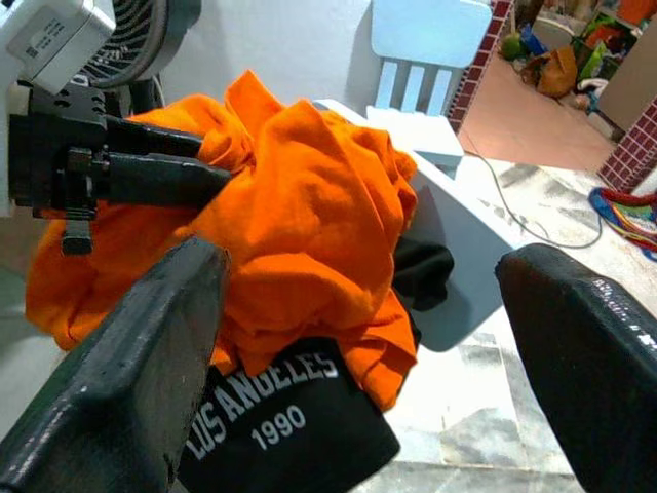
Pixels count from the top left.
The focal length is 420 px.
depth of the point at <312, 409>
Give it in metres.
0.299 m.
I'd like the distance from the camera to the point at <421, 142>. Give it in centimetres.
129.9 cm, roughly.
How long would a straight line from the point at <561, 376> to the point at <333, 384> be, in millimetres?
Somewhere around 252 mm.
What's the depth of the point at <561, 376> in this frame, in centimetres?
Estimated at 7.8 cm.
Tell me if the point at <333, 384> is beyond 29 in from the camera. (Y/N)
N
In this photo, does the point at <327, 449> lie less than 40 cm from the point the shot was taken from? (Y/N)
Y
